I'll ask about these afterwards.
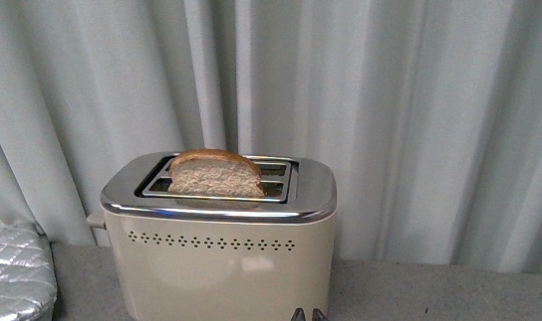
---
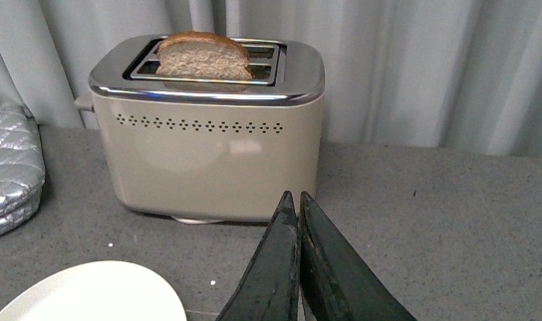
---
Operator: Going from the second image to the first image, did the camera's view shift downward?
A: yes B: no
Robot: B
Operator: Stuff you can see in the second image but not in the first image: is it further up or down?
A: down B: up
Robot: A
